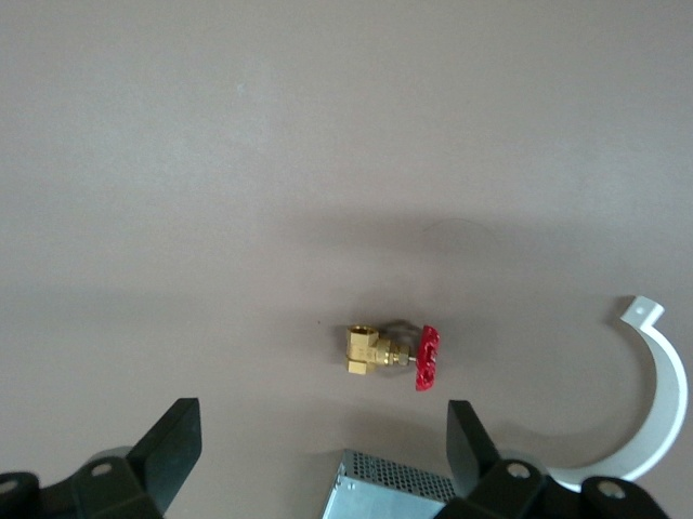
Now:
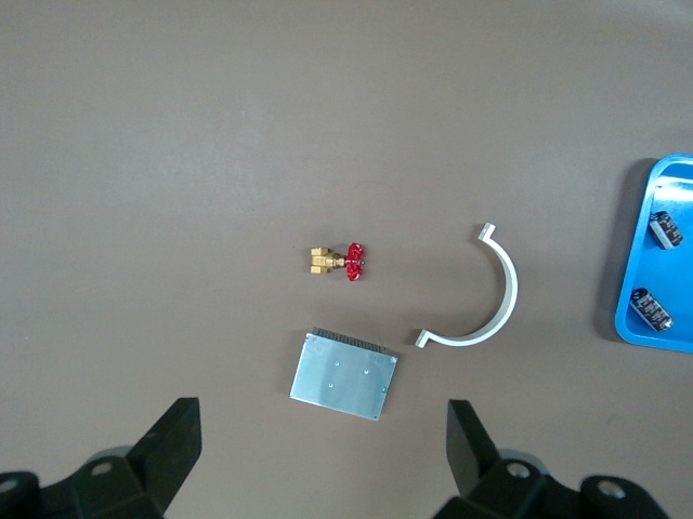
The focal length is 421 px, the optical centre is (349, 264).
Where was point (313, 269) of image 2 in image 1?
[353, 366]
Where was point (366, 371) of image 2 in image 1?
out of view
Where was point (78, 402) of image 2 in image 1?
out of view
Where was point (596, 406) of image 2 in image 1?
out of view
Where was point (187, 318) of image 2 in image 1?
[134, 431]
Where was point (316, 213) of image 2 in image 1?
[360, 268]
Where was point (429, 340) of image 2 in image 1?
hidden
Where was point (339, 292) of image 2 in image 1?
[390, 396]
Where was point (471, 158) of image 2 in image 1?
[625, 187]
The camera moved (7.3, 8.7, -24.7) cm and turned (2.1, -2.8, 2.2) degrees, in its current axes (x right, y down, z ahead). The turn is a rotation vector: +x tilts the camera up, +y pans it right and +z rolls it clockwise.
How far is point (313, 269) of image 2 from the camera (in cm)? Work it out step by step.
Same point in image 1: (353, 366)
Lens distortion: small
Without the rotation = (353, 366) rotated by (-2.1, 2.8, -2.2) degrees = (378, 382)
Disparity in y = 382 - 269 = 113 px
Pixels from centre = 382 - 264 = 118 px
Depth = (focal length * move down - pixels from centre * move ahead) / disparity = (421 * 8.7 - 118 * (-24.7)) / 113 = (3662.7 - (-2914.6)) / 113 = 6577.3 / 113 = 58.2 cm
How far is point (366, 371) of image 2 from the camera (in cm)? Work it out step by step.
Same point in image 1: out of view, so can't triangulate
Depth ~ 58.1 cm
